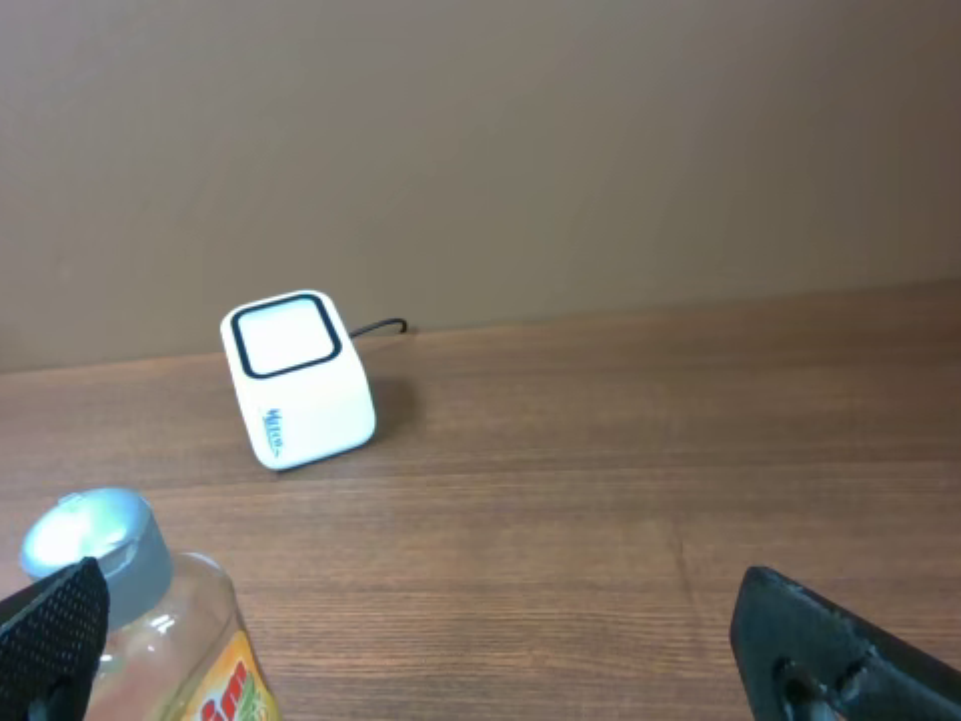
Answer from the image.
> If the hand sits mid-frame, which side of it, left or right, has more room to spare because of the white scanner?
right
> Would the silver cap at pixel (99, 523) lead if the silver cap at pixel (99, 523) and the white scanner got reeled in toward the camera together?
yes
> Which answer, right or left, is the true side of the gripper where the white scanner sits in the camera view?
left
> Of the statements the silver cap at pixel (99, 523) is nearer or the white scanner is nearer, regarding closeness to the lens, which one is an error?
the white scanner is nearer
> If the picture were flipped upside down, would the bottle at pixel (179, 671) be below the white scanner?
no
